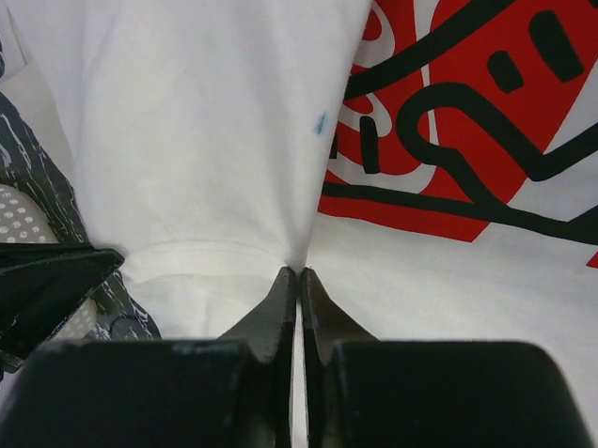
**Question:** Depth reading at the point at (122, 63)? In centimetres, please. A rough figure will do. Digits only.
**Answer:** 17

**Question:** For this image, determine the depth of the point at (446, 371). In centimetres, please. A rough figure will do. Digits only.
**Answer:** 3

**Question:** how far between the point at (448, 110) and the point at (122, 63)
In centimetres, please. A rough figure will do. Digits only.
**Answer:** 15

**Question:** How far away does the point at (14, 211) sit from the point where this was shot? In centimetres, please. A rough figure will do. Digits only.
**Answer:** 37

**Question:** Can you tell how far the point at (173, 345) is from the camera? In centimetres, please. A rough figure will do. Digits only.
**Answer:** 3

